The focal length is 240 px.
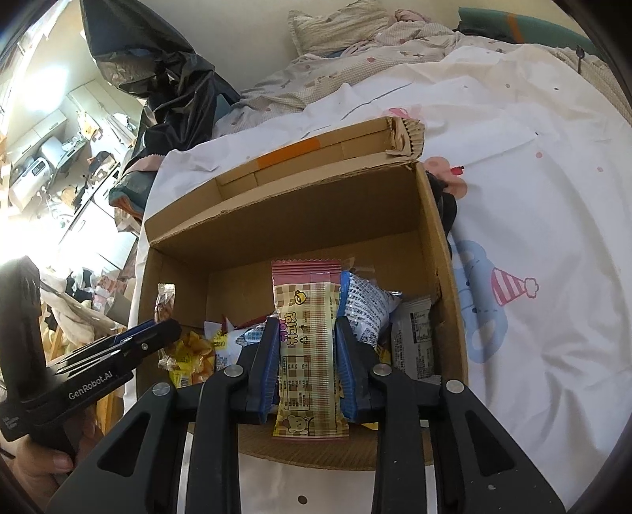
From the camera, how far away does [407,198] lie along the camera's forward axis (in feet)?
0.573

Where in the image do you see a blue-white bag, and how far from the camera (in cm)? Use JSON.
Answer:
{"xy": [367, 308], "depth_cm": 13.1}

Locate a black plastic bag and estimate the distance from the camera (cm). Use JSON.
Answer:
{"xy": [170, 79], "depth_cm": 63.9}

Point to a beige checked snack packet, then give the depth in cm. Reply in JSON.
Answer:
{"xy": [310, 339], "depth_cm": 11.2}

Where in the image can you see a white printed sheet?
(533,197)

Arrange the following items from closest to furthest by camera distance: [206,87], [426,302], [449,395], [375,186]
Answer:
[449,395] < [375,186] < [426,302] < [206,87]

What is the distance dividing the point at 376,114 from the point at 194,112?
0.526m

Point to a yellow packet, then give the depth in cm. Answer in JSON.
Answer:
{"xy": [194, 351], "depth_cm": 19.2}

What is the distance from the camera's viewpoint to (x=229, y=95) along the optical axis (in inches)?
41.17

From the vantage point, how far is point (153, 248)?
9.41 inches

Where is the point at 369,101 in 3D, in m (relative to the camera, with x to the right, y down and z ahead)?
(0.153, -0.388, 0.477)

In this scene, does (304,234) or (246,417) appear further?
(304,234)

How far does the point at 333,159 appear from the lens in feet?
1.032

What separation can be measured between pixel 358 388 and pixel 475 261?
195 millimetres

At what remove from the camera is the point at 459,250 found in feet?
0.698

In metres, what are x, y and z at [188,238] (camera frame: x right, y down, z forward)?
(-0.120, -0.025, 0.228)

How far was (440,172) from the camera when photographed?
270mm

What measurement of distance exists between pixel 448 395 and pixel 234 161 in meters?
0.635

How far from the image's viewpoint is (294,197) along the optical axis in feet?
0.579

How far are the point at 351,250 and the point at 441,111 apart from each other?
1.043ft

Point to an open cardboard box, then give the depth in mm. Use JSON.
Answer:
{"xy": [446, 276], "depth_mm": 118}

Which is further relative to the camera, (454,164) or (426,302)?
(454,164)

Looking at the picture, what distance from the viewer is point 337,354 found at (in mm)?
105
